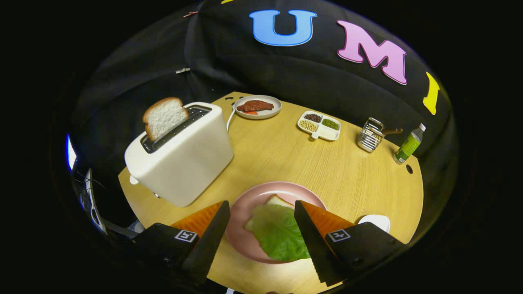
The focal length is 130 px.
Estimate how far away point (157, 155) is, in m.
0.144
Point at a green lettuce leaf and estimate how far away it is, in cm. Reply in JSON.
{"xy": [277, 230], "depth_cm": 19.1}
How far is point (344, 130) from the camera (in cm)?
45.7
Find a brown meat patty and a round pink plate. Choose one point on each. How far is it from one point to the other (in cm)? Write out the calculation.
Brown meat patty: pixel (256, 106), depth ≈ 52.4 cm
Round pink plate: pixel (245, 212), depth ≈ 23.2 cm
Difference in the image plane ≈ 35.3 cm
Depth difference = 52.4 − 23.2 = 29.2 cm
Straight-line distance = √(difference in the image plane² + depth difference²) = √(35.3² + 29.2²) = 45.8 cm
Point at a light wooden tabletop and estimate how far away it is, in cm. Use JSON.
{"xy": [286, 159], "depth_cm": 34.7}
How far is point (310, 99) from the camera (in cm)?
56.6
